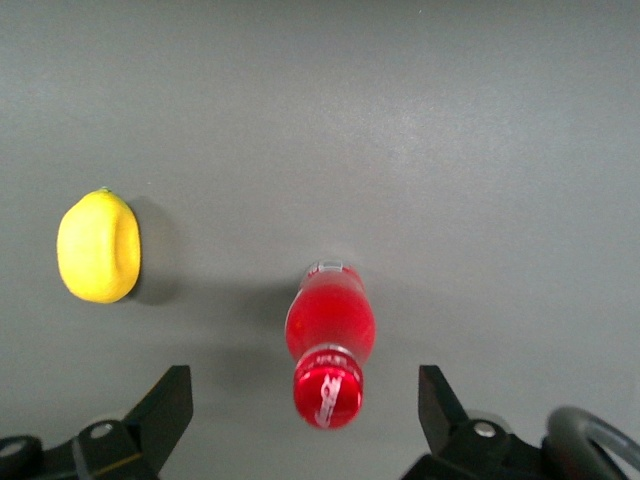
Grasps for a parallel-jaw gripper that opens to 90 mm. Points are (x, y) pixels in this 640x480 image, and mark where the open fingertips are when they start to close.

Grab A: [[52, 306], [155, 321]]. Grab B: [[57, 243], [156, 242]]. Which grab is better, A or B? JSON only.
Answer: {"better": "B", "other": "misses"}

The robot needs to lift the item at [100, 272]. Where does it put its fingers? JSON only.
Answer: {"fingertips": [[78, 197], [138, 297]]}

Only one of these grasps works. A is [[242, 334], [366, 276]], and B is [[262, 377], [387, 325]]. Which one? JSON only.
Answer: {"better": "B", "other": "slips"}

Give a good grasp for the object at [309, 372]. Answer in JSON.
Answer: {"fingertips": [[274, 350], [382, 350]]}

